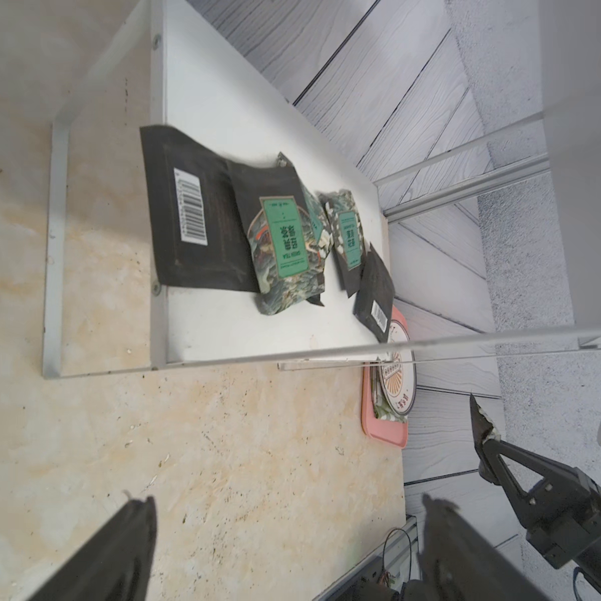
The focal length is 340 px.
Say the depth of the green label @ (282, 216). In inches, please. No need to be exact.
9in
In camera terms, does the TCP go up or down to point at the green label @ (282, 216)?
Up
